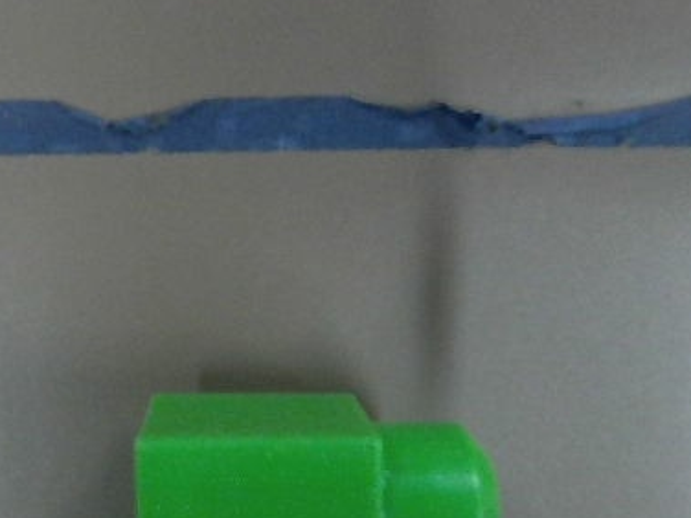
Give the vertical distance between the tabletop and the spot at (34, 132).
Its height is 0.0 centimeters.
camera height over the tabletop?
The camera is at 16.9 centimeters.
